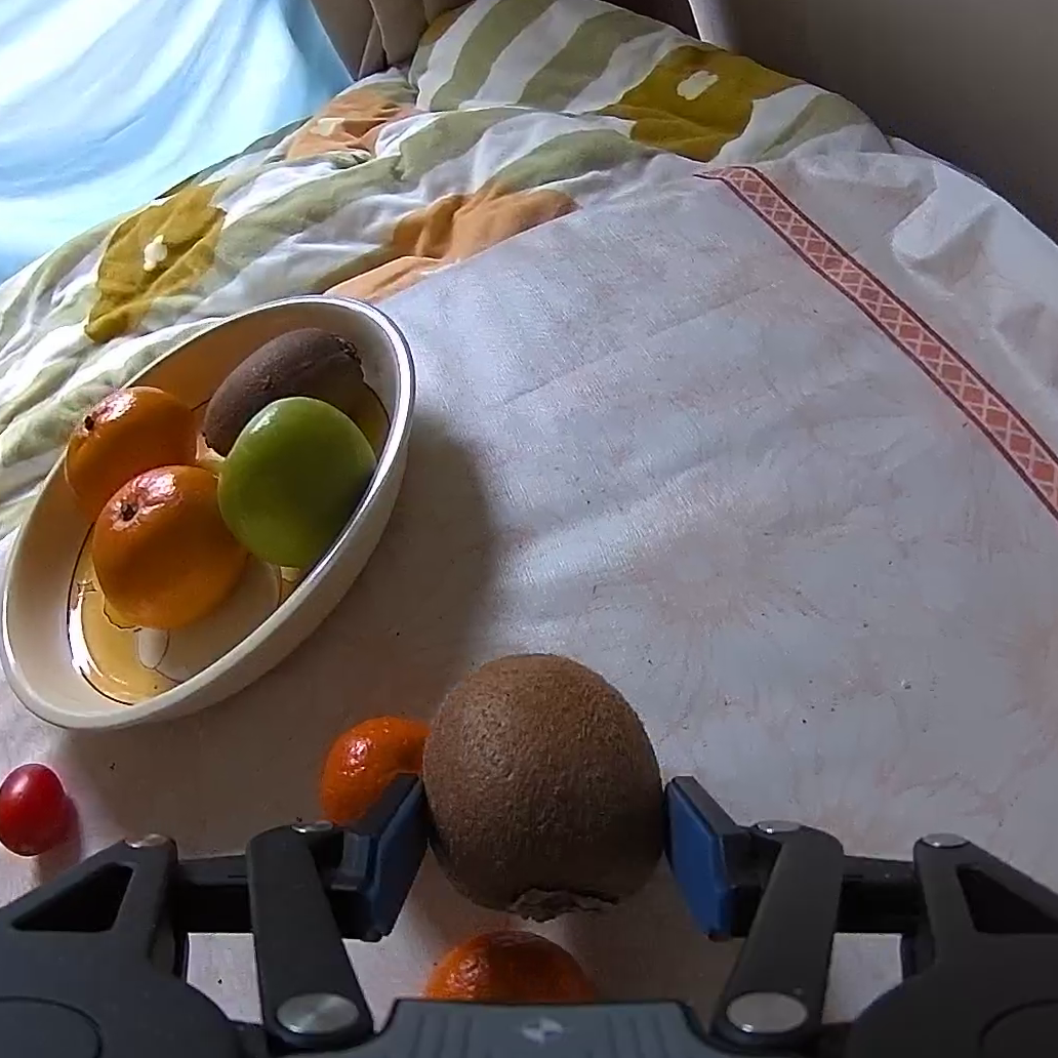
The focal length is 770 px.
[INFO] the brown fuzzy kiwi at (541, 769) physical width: 4.1 cm.
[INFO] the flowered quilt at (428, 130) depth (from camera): 72.2 cm.
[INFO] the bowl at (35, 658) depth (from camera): 25.0 cm.
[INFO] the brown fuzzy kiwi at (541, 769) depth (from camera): 12.6 cm.
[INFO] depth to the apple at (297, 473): 21.5 cm.
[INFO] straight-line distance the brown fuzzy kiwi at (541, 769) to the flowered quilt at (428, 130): 83.0 cm.
